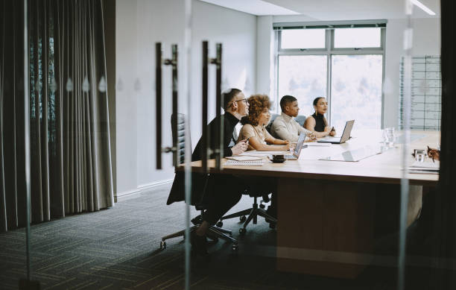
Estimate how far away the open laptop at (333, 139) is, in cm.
459.4
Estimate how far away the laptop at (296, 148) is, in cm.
409.8
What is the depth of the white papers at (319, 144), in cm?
511.1
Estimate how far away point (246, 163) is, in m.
3.721
